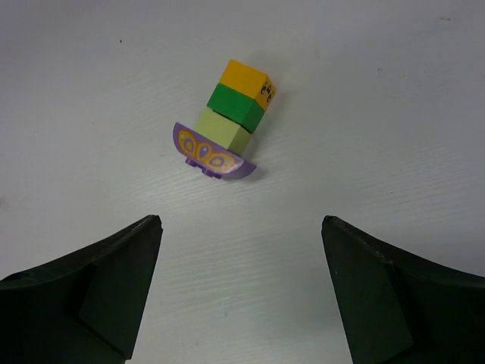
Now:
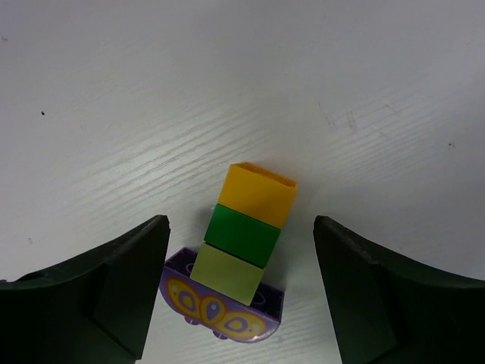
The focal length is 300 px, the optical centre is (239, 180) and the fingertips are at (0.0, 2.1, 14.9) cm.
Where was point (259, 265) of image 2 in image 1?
[238, 122]
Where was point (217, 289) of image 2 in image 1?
[209, 138]
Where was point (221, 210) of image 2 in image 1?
[219, 86]
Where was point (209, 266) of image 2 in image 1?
[206, 122]
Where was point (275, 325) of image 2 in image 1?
[241, 161]
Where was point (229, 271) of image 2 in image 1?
[218, 125]
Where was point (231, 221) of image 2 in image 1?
[225, 93]
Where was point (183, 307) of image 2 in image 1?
[185, 149]
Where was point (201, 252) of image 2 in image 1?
[203, 113]
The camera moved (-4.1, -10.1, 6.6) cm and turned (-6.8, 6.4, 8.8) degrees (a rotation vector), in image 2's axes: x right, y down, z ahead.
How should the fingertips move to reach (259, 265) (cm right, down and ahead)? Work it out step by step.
Same point in image 1: (238, 122)
Lens distortion: small
With the camera's turn undone = (238, 122) rotated by (6.8, -6.4, -8.8) degrees = (192, 87)
Parallax in y = 87 - 265 = -178 px
Pixels from centre = 87 - 180 = -93 px
Depth = (focal length · move down - pixels from centre · move ahead) / parallax = (300 · (-10.1) - (-93) · 6.6) / (-178) = (-3030 - (-613.8)) / (-178) = -2416.2 / (-178) = 13.6 cm
Right of the camera = (x - centre x) · depth / focal length = (259 - 239) · 13.6 / 300 = 0.9 cm
Down from the camera = (y - centre y) · depth / focal length = (265 - 180) · 13.6 / 300 = 3.9 cm
From the fingertips = (right, down, depth) - fingertips = (0.9, 3.9, 13.6) - (0.0, 2.1, 14.9) = (0.9, 1.8, -1.3) cm
Between the fingers? yes
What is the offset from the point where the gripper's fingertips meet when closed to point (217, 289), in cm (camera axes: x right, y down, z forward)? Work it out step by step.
Same point in image 1: (209, 138)
Lens distortion: small
With the camera's turn undone = (209, 138) rotated by (6.8, -6.4, -8.8) degrees = (164, 108)
Parallax in y = 108 - 289 = -181 px
Pixels from centre = 108 - 180 = -72 px
Depth = (focal length · move down - pixels from centre · move ahead) / parallax = (300 · (-10.1) - (-72) · 6.6) / (-181) = (-3030 - (-475.2)) / (-181) = -2554.8 / (-181) = 14.1 cm
Right of the camera = (x - centre x) · depth / focal length = (217 - 239) · 14.1 / 300 = -1.0 cm
Down from the camera = (y - centre y) · depth / focal length = (289 - 180) · 14.1 / 300 = 5.1 cm
From the fingertips = (right, down, depth) - fingertips = (-1.0, 5.1, 14.1) - (0.0, 2.1, 14.9) = (-1.0, 3.0, -0.8) cm
Between the fingers? maybe
